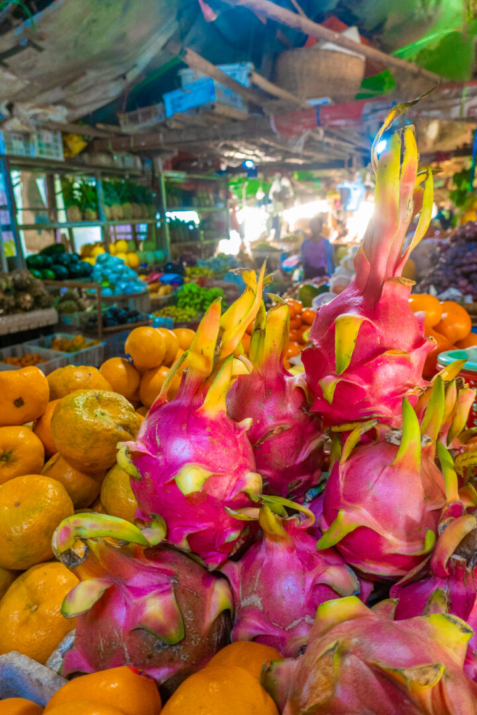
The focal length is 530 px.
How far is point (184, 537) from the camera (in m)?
0.846
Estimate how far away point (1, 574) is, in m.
1.086
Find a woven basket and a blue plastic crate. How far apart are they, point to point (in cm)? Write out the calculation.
Woven basket: at (320, 73), depth ≈ 283.4 cm
Blue plastic crate: at (189, 97), depth ≈ 339.6 cm
Difference in the image plane ≈ 77.0 cm
Depth difference = 339.6 - 283.4 = 56.2 cm
Distance = √(difference in the image plane² + depth difference²) = √(77.0² + 56.2²) = 95.3 cm
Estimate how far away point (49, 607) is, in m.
0.999
